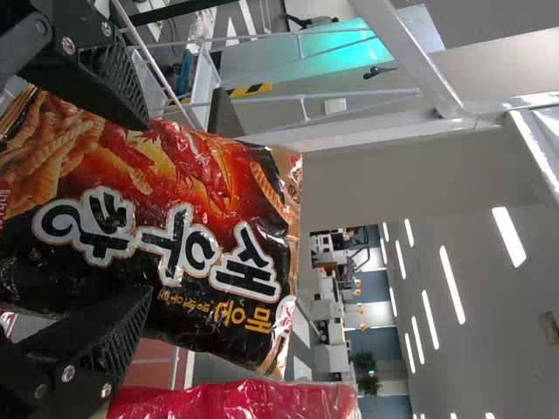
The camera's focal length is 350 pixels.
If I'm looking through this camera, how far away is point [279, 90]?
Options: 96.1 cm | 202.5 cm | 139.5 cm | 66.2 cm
202.5 cm
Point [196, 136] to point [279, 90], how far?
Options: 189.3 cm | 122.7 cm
189.3 cm
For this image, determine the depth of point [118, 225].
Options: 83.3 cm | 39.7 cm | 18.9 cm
18.9 cm
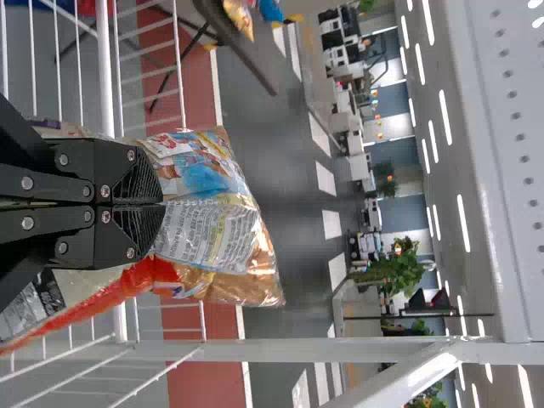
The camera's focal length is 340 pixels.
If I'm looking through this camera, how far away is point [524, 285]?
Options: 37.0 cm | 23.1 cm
23.1 cm
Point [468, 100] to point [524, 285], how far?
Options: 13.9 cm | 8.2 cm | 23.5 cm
13.9 cm
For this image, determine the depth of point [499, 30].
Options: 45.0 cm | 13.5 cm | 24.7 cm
24.7 cm
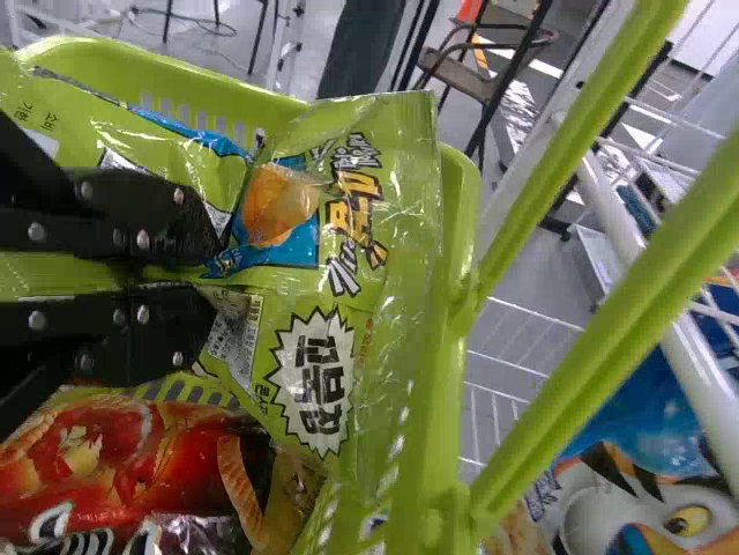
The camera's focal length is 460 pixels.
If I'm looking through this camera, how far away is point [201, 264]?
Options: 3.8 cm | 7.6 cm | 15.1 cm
15.1 cm
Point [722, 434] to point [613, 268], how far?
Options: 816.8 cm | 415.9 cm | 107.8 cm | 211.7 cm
211.7 cm
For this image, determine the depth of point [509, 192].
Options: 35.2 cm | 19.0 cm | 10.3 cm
35.2 cm
